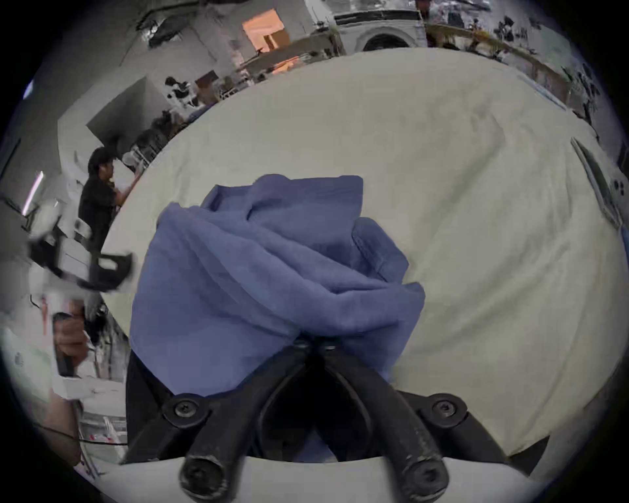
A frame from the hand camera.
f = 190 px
The spot at pixel (217, 113): more than 30 centimetres from the lens or not?
yes
Where along the depth axis is the spot at pixel (191, 140), counting from the camera? Answer in centimeters.
44.6
